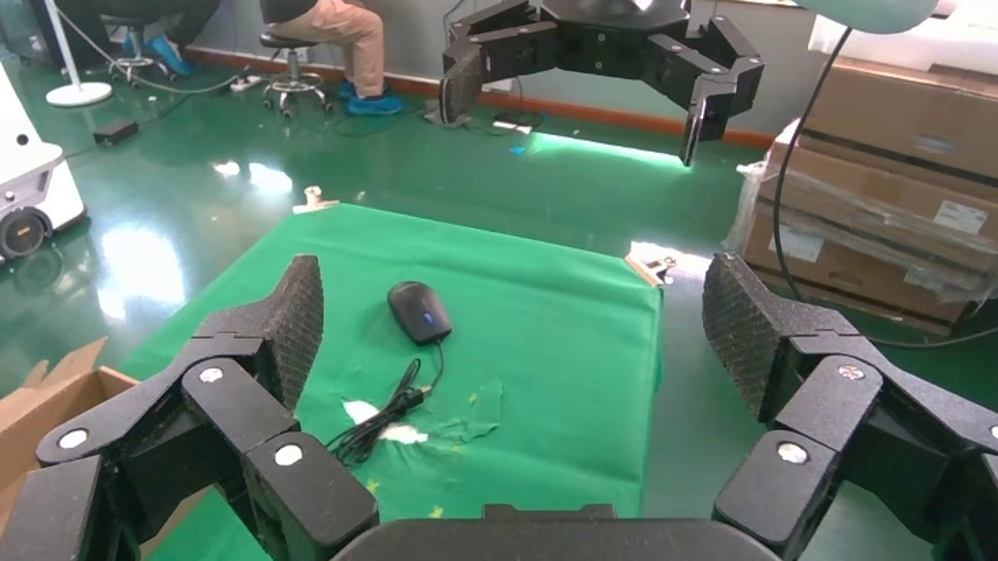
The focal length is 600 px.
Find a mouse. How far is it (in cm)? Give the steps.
Position in the image: (421, 310)
Opposite edges: (399, 323), (439, 300)
Span in the image = sqrt((439 - 399)^2 + (323 - 300)^2) = 46 px
Real span ≈ 5.6 cm
Depth = focal length * real span / span in the image = 600 * 5.6 / 46 = 73.0 cm
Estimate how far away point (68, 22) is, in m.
3.473
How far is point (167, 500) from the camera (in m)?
0.101
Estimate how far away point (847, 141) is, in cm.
168.3
